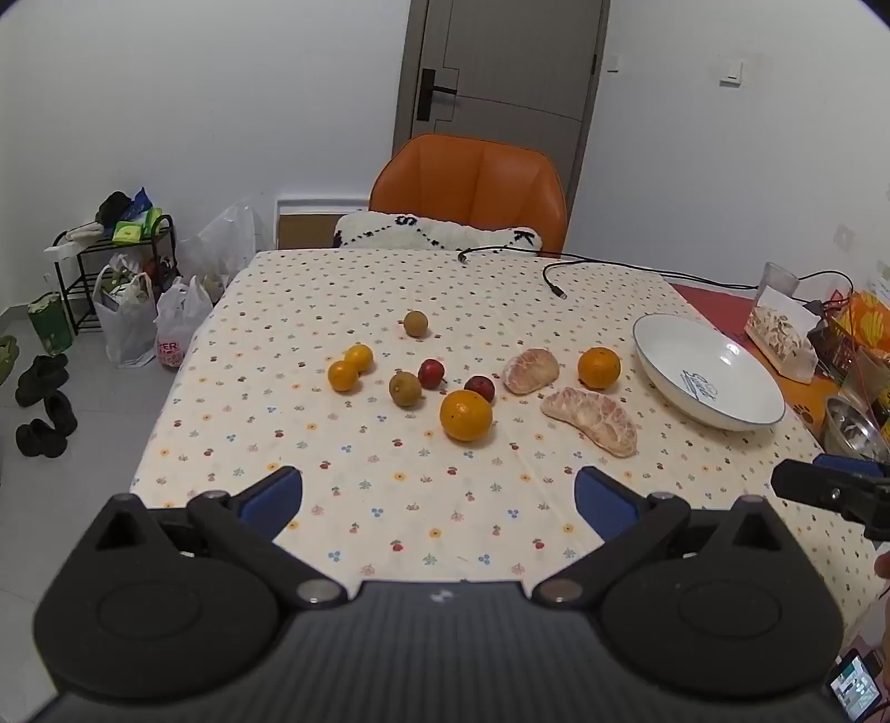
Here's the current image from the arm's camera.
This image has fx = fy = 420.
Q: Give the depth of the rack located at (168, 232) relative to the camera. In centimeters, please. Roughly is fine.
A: 145 cm
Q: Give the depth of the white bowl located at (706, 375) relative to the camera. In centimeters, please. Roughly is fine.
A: 43 cm
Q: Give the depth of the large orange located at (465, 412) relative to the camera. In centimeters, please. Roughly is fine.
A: 30 cm
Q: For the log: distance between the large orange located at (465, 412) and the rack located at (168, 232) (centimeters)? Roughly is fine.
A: 179 cm
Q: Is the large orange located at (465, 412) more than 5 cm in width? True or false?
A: false
